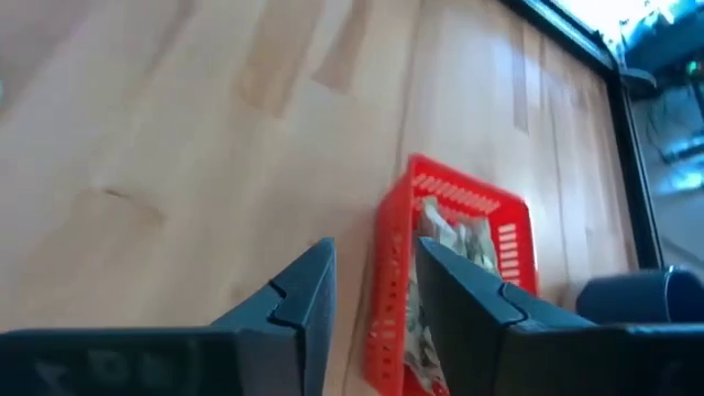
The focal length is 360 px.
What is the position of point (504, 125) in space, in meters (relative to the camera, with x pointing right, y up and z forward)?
(0.168, 0.076, 0.387)

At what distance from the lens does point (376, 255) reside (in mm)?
253

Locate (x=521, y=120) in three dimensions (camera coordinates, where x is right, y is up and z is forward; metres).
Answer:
(0.197, 0.086, 0.408)

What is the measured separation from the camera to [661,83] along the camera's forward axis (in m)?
2.729

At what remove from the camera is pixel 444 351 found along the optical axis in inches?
3.37

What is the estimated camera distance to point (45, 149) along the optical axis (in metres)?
0.187

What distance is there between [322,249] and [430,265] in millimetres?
29

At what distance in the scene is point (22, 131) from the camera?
184 millimetres

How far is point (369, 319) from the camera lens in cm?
23.8

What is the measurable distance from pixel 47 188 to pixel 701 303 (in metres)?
0.476

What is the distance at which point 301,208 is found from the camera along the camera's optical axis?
24.5 cm

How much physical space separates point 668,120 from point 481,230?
367.6 cm

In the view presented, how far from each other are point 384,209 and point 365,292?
60mm

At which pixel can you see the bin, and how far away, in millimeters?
(392, 292), 209 millimeters

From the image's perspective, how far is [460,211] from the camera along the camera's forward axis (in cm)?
27.9

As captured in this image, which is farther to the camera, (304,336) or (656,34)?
(656,34)

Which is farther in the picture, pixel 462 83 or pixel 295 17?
pixel 462 83

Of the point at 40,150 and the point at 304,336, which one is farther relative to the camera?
the point at 40,150
